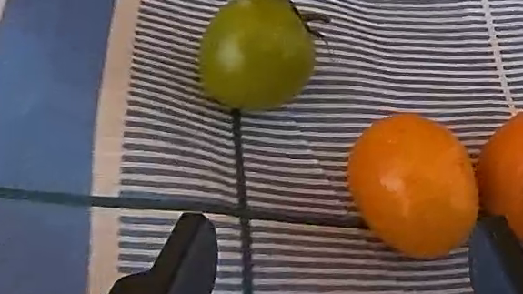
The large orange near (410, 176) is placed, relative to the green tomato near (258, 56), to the right in this shot.
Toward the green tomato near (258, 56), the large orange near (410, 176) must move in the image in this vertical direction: up.
